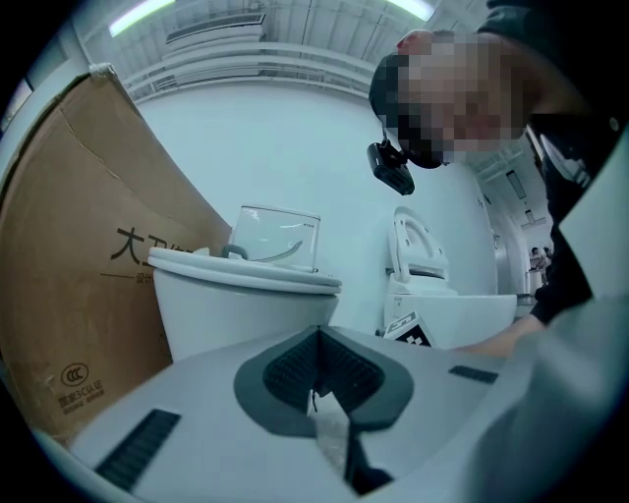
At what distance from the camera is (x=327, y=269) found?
2.719 ft

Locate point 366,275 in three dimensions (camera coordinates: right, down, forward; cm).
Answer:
(30.5, 13.7, 87.1)

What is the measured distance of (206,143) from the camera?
32.51 inches

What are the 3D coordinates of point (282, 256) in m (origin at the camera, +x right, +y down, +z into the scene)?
(-0.112, 0.013, 0.492)

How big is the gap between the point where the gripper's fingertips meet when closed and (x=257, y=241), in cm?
53.1

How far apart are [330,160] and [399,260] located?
841 millimetres

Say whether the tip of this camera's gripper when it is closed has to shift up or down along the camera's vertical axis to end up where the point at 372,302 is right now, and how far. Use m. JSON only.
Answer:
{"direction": "down", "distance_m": 0.248}

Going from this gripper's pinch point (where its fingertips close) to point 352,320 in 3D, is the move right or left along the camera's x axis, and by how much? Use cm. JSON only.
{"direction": "right", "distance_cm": 20.4}

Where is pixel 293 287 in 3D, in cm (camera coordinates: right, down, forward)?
(-2.3, 3.6, 15.0)

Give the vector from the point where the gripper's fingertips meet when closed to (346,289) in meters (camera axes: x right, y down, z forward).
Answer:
(0.168, 0.156, 0.721)

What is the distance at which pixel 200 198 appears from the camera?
1.343 ft

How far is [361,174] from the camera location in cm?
102.0

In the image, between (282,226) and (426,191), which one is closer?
(282,226)

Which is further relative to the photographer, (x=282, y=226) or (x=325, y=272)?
(x=325, y=272)

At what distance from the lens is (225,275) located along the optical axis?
0.115m

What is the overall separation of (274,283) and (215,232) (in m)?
0.601

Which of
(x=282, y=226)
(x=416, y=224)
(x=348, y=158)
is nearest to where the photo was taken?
(x=282, y=226)

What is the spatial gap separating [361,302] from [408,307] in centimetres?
30.0

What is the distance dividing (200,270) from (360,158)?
131.5 centimetres

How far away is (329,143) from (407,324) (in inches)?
51.10

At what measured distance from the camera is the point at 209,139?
2.752 feet

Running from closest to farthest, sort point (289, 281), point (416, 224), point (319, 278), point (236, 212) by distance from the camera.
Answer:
point (289, 281) < point (319, 278) < point (236, 212) < point (416, 224)

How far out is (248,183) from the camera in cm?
83.0

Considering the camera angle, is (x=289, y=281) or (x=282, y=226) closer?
(x=289, y=281)

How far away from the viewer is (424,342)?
0.539 ft

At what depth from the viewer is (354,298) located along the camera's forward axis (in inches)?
32.77
